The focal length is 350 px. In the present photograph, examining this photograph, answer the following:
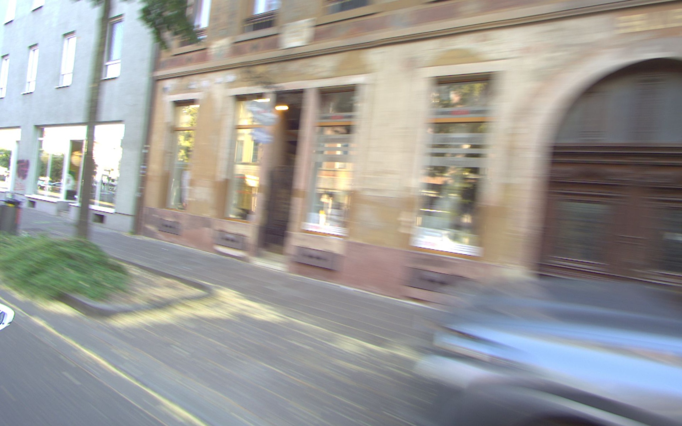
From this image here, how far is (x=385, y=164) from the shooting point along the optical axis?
641 cm

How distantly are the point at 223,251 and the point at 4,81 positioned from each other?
677 inches

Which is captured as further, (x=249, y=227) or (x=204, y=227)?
(x=204, y=227)

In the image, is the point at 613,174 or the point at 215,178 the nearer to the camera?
the point at 613,174

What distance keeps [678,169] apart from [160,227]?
10.8 meters

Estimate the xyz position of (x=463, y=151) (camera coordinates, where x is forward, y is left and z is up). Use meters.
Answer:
(5.95, -2.04, 1.16)

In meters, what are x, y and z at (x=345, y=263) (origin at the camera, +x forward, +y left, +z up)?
(6.71, -0.06, -0.76)

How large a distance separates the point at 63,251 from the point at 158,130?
601 centimetres

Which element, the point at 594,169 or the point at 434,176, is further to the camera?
the point at 434,176

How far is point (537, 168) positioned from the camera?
5.20 m

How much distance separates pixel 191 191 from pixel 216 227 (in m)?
1.40

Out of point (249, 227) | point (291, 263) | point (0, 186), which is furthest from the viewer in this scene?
point (0, 186)

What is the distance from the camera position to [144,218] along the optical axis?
10176 mm

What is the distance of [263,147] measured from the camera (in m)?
7.95

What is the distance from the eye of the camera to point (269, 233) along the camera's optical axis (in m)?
8.34

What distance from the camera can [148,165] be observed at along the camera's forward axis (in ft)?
33.7

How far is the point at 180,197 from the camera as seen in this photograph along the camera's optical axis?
34.1 ft

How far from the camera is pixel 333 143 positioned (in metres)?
7.25

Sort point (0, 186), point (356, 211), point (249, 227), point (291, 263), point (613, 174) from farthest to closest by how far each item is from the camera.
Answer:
point (0, 186) > point (249, 227) > point (291, 263) > point (356, 211) > point (613, 174)

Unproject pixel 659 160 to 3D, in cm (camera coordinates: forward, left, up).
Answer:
(467, -422, 79)

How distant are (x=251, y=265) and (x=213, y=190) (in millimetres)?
2273

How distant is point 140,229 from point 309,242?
20.0 feet

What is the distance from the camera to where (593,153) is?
4.98m
